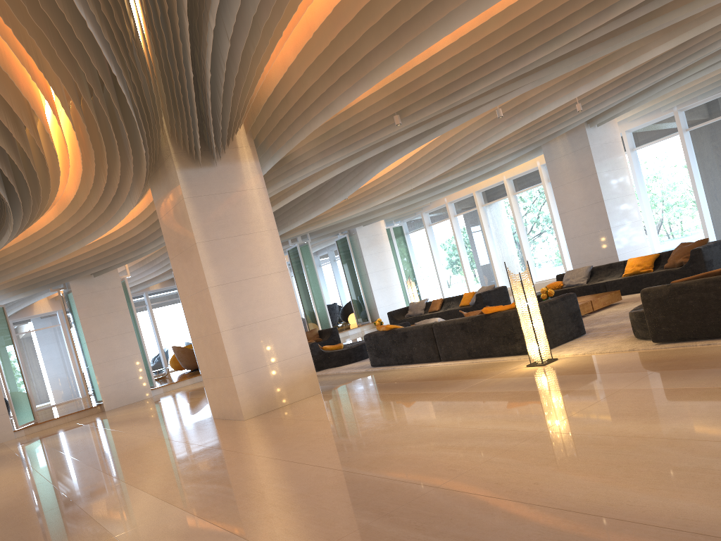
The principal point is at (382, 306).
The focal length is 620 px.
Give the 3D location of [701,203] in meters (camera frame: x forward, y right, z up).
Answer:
(14.56, 7.45, 2.41)

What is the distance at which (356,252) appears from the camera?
21.9 metres

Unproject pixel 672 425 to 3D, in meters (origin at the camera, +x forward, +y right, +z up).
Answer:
(3.80, 1.77, -0.73)

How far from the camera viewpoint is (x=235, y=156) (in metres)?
8.95

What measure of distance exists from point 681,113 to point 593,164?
111 inches

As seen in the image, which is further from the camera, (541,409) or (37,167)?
(37,167)

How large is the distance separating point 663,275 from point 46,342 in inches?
822

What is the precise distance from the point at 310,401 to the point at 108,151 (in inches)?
183

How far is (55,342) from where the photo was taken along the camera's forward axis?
22.8m

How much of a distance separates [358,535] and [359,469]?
1265 mm

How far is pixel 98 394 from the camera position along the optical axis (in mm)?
16555

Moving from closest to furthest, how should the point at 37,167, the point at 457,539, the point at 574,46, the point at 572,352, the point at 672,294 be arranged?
the point at 457,539 → the point at 672,294 → the point at 572,352 → the point at 574,46 → the point at 37,167

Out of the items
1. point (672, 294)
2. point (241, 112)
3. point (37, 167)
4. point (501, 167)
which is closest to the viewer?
point (672, 294)

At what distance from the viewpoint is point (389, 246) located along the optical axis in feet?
73.1

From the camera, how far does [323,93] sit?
25.0 ft

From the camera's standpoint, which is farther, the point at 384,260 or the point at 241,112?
the point at 384,260

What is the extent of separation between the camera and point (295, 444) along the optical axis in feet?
20.1

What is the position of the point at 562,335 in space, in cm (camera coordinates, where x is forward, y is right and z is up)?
(772, 224, -36)

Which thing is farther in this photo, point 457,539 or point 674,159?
point 674,159

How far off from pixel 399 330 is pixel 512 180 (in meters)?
10.9

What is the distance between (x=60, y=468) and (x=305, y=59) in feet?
20.9

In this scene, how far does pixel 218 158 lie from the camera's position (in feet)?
28.9

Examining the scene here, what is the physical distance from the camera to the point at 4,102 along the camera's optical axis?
641cm
